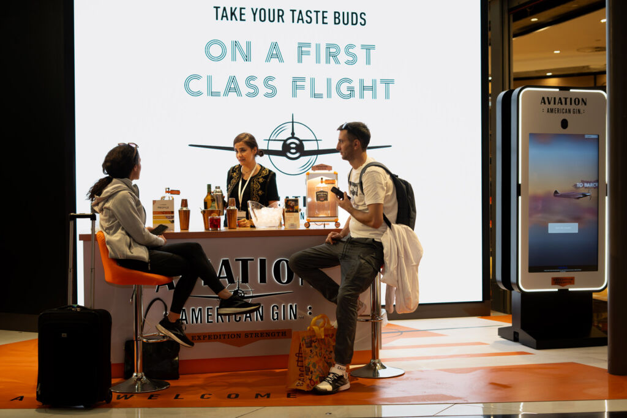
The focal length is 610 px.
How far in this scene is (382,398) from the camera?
3.57m

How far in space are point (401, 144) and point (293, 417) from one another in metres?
3.57

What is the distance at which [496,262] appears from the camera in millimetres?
5289

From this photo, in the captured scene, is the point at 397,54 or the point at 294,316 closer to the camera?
the point at 294,316

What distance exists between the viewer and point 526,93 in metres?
4.96

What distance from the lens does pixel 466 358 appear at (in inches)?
182

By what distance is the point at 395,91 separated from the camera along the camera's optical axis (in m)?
6.18

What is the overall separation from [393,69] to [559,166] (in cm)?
198

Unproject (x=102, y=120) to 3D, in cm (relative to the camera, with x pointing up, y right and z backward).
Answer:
(83, -198, -571)

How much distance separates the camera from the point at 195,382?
399 centimetres

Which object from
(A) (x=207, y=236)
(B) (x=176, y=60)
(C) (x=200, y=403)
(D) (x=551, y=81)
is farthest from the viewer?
(D) (x=551, y=81)

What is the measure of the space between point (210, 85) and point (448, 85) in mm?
2420

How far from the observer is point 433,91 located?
6254 mm

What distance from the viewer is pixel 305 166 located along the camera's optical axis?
604 centimetres

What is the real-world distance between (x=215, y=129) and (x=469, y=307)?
3.17 meters

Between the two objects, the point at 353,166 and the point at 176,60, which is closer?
the point at 353,166

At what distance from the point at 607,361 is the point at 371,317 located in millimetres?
1688

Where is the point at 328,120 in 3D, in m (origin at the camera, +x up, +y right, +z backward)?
(0.88, 0.15, -6.06)

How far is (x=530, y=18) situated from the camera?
6844mm

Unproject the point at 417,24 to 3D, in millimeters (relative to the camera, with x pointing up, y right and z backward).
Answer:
(1891, 1061, -6230)

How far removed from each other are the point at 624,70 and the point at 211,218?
2921 millimetres

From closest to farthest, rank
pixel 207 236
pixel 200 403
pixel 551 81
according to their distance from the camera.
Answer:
1. pixel 200 403
2. pixel 207 236
3. pixel 551 81

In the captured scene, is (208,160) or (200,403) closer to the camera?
(200,403)
